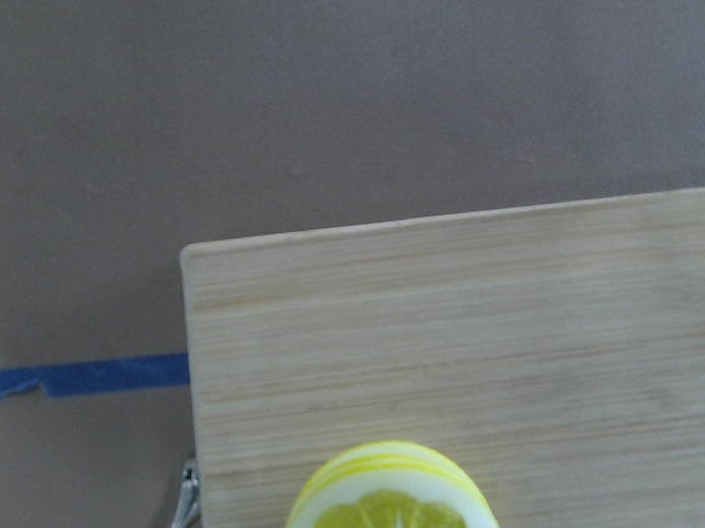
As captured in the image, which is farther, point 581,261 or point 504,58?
point 504,58

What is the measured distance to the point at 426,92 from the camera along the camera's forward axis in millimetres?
185

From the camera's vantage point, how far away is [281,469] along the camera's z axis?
0.514ft

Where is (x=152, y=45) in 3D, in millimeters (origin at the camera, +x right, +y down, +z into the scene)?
(-66, -72, 184)

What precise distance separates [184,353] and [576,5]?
0.566 feet

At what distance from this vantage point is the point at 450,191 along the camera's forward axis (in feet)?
0.598

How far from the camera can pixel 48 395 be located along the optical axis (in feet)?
0.569

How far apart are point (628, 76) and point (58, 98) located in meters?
0.188

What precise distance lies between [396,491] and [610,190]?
120 mm

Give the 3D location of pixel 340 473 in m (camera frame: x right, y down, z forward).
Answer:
(-0.003, 0.049, 0.130)

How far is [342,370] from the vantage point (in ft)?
0.522

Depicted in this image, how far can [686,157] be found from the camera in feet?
0.607

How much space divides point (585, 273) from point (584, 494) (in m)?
0.063

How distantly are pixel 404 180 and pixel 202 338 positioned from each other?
3.17 inches

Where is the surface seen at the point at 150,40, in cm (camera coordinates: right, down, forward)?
(-6.7, -7.4, 18.4)

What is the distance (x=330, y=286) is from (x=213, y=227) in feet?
0.152

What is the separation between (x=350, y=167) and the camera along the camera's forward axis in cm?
18.2

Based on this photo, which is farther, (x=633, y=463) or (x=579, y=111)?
(x=579, y=111)

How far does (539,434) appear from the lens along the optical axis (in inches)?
6.29

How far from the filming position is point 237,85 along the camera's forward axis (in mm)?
183

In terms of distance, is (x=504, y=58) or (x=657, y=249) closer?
(x=657, y=249)
